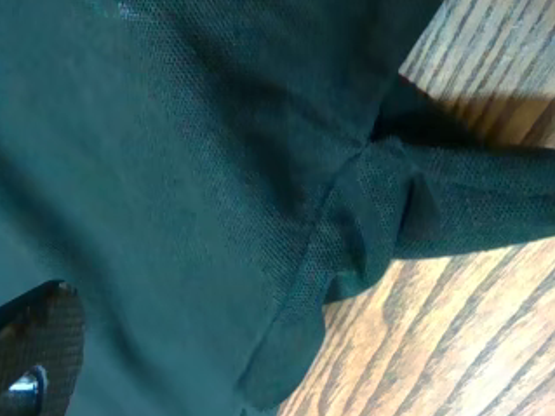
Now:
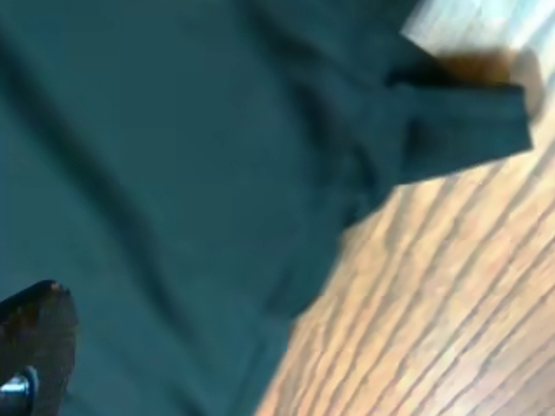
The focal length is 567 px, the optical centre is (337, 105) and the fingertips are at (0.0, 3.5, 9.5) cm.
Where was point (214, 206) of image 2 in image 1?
[176, 267]
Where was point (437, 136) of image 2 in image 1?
[441, 205]
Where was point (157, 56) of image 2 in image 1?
[88, 89]
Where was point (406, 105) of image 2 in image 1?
[399, 163]
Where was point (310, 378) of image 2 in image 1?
out of view
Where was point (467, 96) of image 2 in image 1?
[480, 158]
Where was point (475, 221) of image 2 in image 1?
[496, 303]
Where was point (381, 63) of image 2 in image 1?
[365, 109]
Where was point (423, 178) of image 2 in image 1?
[424, 256]
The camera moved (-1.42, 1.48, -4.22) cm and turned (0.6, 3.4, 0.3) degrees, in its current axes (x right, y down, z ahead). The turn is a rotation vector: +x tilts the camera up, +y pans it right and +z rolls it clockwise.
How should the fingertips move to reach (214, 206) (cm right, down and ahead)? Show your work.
Match in image 1: (176, 267)
Lens distortion: small
Without the rotation = (176, 267) rotated by (-0.6, -3.4, -0.3) degrees = (139, 278)
Parallax in x = 139 - 214 = -75 px
Pixels from centre = 139 - 337 = -198 px
Depth = (focal length * move right - pixels from centre * move ahead) / parallax = (567 * (-1.42) - (-198) * (-4.22)) / (-75) = (-805.14 - 835.56) / (-75) = -1640.7 / (-75) = 21.9 cm
Right of the camera = (x - centre x) * depth / focal length = (214 - 337) * 21.9 / 567 = -4.8 cm
Down from the camera = (y - centre y) * depth / focal length = (206 - 105) * 21.9 / 567 = 3.9 cm
From the fingertips = (right, down, depth) - fingertips = (-4.8, 3.9, 21.9) - (0.0, 3.5, 9.5) = (-4.8, 0.4, 12.4) cm
Between the fingers? no
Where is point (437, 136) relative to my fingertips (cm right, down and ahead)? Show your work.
Match in image 1: (441, 205)
Lens distortion: small
Without the rotation = (441, 205) rotated by (-0.6, -3.4, -0.3) degrees = (407, 210)
Parallax in y = 210 - 136 = 74 px
Pixels from centre = 210 - 105 = 105 px
Depth = (focal length * move down - pixels from centre * move ahead) / parallax = (567 * 1.48 - 105 * (-4.22)) / 74 = (839.16 - (-443.1)) / 74 = 1282.26 / 74 = 17.3 cm
Right of the camera = (x - centre x) * depth / focal length = (437 - 337) * 17.3 / 567 = 3.1 cm
Down from the camera = (y - centre y) * depth / focal length = (136 - 105) * 17.3 / 567 = 0.9 cm
From the fingertips = (right, down, depth) - fingertips = (3.1, 0.9, 17.3) - (0.0, 3.5, 9.5) = (3.1, -2.6, 7.8) cm
Between the fingers? no
